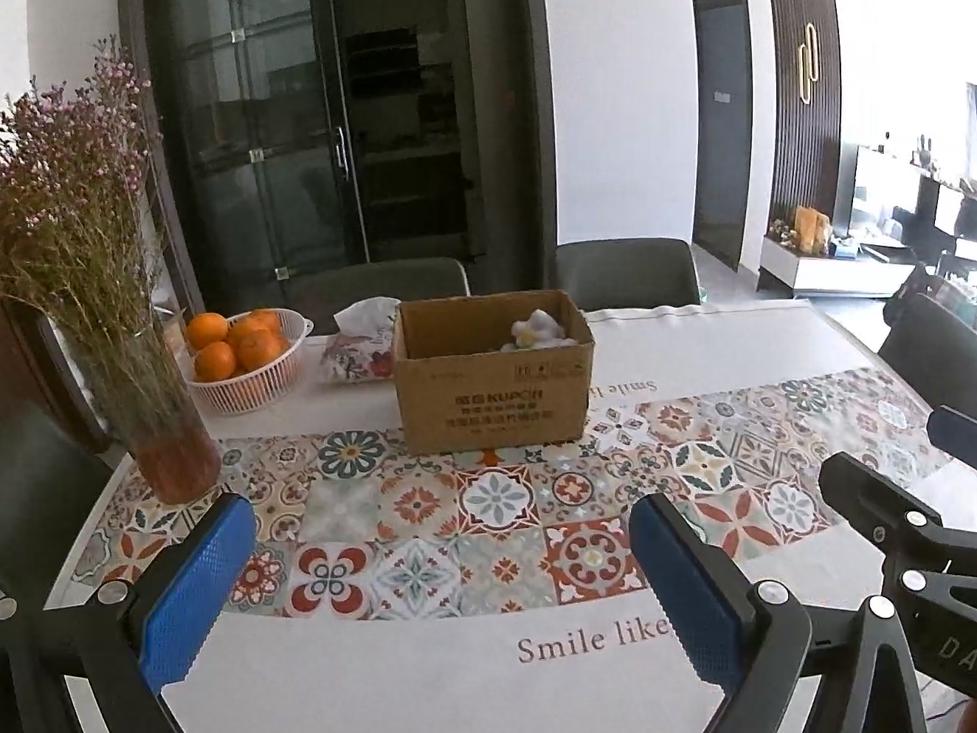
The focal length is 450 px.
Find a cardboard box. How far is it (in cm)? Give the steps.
Pixel: (465, 394)
Edges: (395, 380), (592, 362)
Size in the image = sqrt((592 - 395)**2 + (380 - 362)**2) = 198 px
Real size ~ 22.6 cm
Depth = focal length * real size / size in the image = 450 * 22.6 / 198 = 51.4 cm
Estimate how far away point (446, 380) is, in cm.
51.2
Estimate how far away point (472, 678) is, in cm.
33.4
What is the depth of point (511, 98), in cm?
152.0
